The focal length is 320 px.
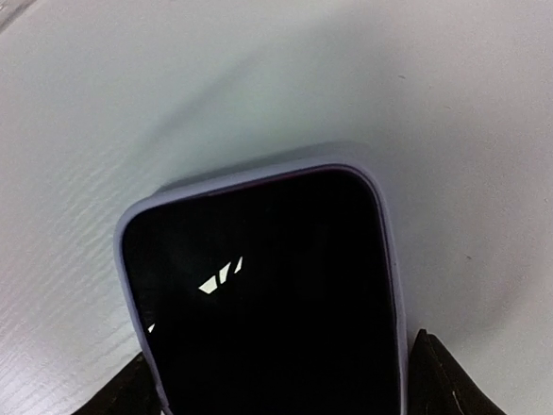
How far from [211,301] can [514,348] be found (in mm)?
118

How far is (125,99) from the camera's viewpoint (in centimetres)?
9.1

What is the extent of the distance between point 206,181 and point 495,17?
0.413 ft

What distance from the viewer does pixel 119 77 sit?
9.1cm

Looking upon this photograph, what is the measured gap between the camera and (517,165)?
0.094 meters

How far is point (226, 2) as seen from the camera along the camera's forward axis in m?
0.090

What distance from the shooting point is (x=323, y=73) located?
0.302 feet

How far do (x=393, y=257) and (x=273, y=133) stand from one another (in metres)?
0.052

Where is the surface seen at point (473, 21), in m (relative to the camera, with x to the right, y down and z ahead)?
(0.074, -0.069, 0.092)

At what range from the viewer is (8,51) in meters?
0.089

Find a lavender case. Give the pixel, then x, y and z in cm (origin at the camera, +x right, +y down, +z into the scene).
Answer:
[260, 289], at (-0.4, 2.1, 8.1)

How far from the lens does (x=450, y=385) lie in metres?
0.063

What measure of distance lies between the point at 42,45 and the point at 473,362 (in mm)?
201

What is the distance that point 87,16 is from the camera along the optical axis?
8.9 centimetres

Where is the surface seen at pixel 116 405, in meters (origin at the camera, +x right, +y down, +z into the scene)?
(-0.038, 0.047, 0.060)
